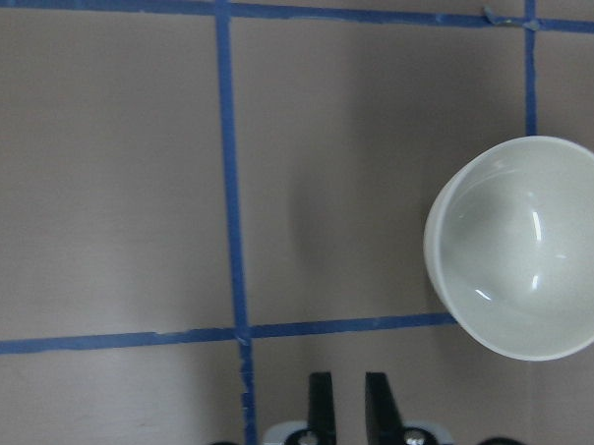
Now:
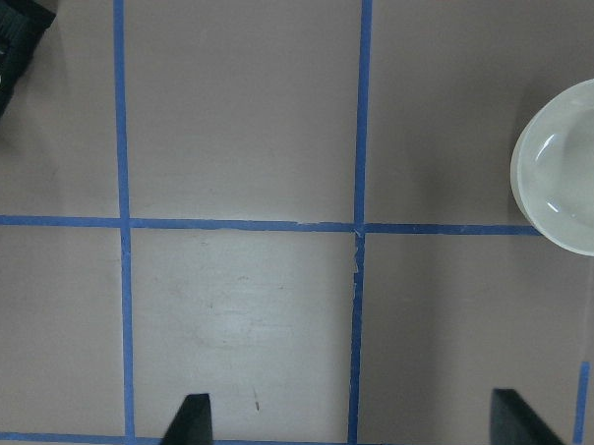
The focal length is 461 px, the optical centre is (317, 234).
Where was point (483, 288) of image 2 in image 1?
[405, 394]
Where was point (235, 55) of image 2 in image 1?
[52, 114]
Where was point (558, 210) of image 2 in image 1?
[485, 295]
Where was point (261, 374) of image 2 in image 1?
out of view
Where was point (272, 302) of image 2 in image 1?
[130, 444]
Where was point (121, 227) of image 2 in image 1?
out of view
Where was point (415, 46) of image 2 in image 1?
[299, 100]
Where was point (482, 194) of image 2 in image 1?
[395, 279]
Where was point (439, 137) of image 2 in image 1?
[337, 211]
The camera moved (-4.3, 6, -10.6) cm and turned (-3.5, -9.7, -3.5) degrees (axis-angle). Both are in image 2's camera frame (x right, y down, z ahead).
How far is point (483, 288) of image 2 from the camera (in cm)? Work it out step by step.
Same point in image 1: (405, 394)
Lens distortion: small
Corrected for the turn = (405, 394) rotated by (3.5, 9.7, 3.5) degrees = (477, 377)
Disparity in y = 377 - 288 = 89 px
Pixels from centre = 377 - 234 = 143 px
Depth = (focal length × move down - pixels from centre × move ahead) / disparity = (461 × 6 - 143 × (-10.6)) / 89 = (2766 - (-1515.8)) / 89 = 4281.8 / 89 = 48.1 cm
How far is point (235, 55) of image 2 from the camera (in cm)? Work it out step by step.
Same point in image 1: (52, 114)
Lens distortion: small
Corrected for the turn = (52, 114) rotated by (3.5, 9.7, 3.5) degrees = (152, 81)
Disparity in x = 152 - 235 = -83 px
Pixels from centre = 152 - 317 = -165 px
Depth = (focal length × move right - pixels from centre × move ahead) / disparity = (461 × (-4.3) - (-165) × (-10.6)) / (-83) = (-1982.3 - 1749) / (-83) = -3731.3 / (-83) = 45.0 cm
